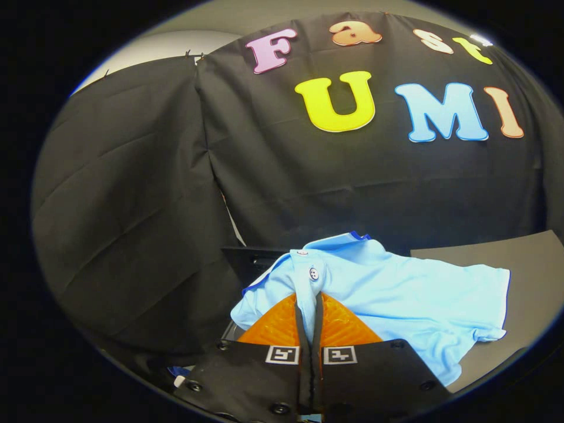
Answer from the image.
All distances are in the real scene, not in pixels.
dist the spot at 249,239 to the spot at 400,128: 0.931 m
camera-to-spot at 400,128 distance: 0.585 m
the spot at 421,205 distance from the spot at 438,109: 0.494 m
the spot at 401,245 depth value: 0.793 m
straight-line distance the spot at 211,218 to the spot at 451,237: 1.143 m
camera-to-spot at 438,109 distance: 0.448 m
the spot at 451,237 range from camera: 0.640 m
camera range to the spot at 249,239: 0.996 m
